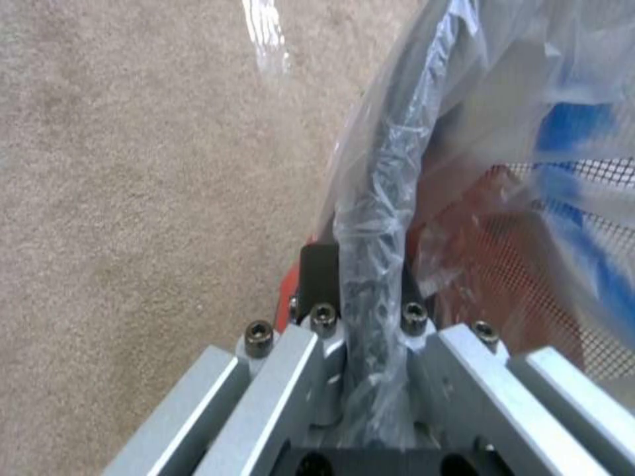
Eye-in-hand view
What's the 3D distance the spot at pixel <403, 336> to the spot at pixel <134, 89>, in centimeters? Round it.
Roughly 40 cm in a straight line.
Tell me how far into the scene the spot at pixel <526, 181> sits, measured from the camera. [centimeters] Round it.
Around 19 cm.
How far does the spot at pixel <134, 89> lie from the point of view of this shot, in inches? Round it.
Its depth is about 15 in.
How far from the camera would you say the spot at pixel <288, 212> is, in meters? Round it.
0.38 m from the camera.
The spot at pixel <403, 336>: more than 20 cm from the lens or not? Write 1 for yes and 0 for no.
0
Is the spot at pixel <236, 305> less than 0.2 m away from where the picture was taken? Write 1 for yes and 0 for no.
0
